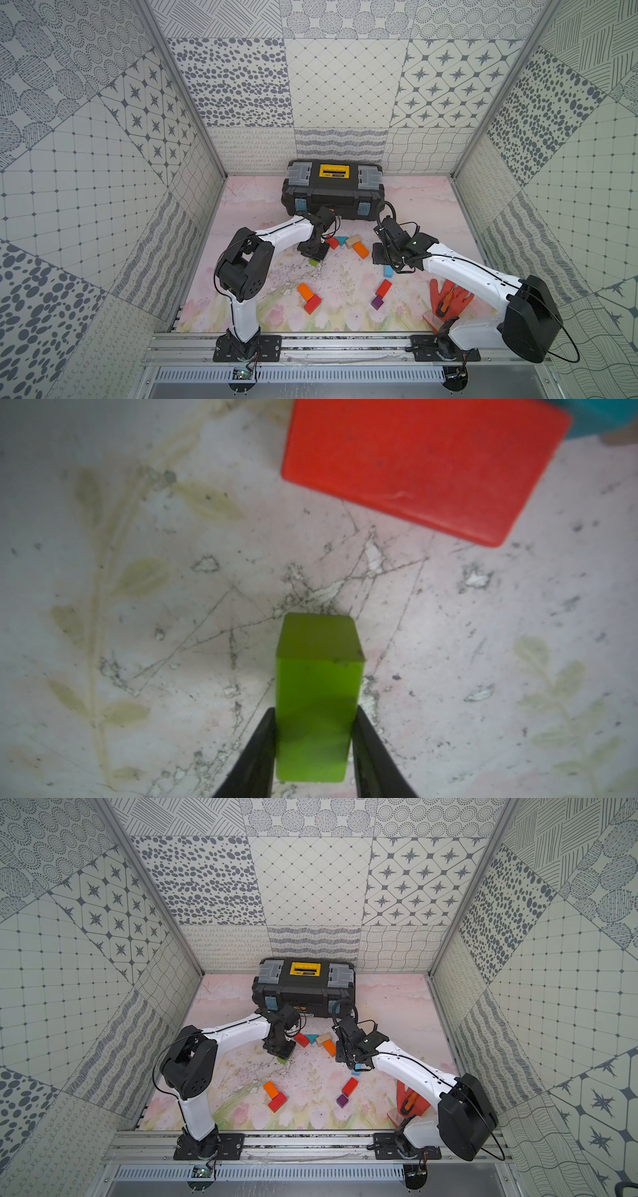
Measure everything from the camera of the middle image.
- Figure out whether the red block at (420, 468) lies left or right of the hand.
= right
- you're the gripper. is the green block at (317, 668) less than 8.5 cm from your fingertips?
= yes
